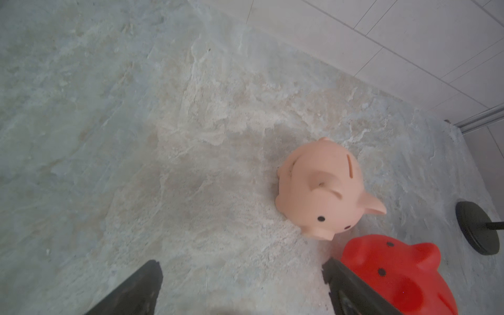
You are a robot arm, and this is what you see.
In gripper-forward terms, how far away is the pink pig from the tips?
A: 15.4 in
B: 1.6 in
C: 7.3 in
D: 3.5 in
D

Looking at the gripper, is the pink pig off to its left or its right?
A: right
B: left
A

